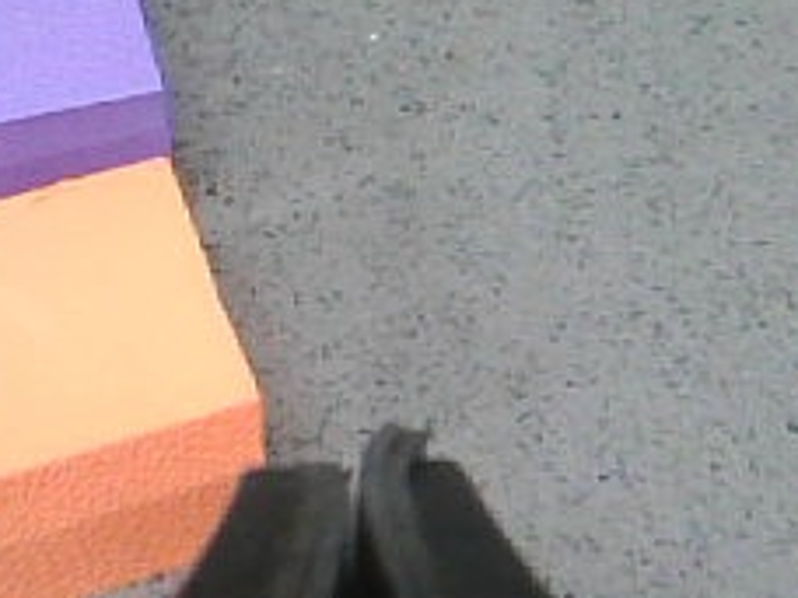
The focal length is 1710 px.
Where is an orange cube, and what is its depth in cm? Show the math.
Location: (82, 382)
Edge pixels: (25, 197), (143, 578)
Span in the image = sqrt((143 - 25)^2 + (578 - 197)^2) = 399 px
True span: about 8.0 cm
Distance from the camera = focal length * true span / span in the image = 1710 * 8.0 / 399 = 34.3 cm
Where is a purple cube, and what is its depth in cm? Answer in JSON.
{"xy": [12, 82], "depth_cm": 35.8}
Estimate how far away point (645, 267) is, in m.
0.405
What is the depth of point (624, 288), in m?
0.401
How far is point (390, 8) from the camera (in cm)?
45.4
